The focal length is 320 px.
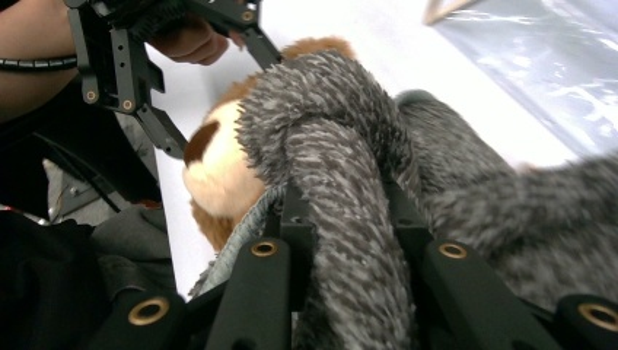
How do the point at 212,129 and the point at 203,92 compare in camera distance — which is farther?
the point at 203,92

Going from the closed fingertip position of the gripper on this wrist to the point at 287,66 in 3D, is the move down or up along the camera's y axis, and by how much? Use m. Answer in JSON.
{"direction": "up", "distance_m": 0.040}

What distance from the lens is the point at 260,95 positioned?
9.6 centimetres

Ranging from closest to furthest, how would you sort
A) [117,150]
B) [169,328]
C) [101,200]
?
[169,328] < [117,150] < [101,200]

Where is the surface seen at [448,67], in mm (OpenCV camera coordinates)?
(125, -96, 282)

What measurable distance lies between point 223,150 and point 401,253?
111 mm

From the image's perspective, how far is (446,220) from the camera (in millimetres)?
106

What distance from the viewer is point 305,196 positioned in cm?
8.3

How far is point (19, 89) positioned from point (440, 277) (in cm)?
40.2

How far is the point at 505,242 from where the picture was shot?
95mm

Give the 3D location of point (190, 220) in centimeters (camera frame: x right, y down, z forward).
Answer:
(-10.1, 3.9, 26.9)

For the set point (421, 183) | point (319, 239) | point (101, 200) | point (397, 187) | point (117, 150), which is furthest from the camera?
point (101, 200)

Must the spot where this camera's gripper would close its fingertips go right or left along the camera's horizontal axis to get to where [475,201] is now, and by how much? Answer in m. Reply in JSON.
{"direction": "right", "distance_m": 0.046}

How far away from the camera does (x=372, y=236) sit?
2.80 inches

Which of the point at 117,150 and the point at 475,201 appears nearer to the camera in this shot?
the point at 475,201

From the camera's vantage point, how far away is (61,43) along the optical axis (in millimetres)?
291

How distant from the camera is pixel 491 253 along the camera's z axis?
3.76 inches

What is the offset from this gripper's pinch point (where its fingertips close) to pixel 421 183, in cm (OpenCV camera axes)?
(3.6, -0.3, 1.4)

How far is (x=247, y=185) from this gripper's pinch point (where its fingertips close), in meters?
0.061

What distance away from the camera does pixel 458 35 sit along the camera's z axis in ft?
0.980

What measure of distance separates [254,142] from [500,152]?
20.3 centimetres

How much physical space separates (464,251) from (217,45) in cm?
22.9

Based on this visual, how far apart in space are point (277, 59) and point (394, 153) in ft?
0.368

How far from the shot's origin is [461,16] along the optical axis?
310mm

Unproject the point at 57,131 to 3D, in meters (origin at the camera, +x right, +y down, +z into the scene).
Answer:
(-0.336, -0.057, 0.420)
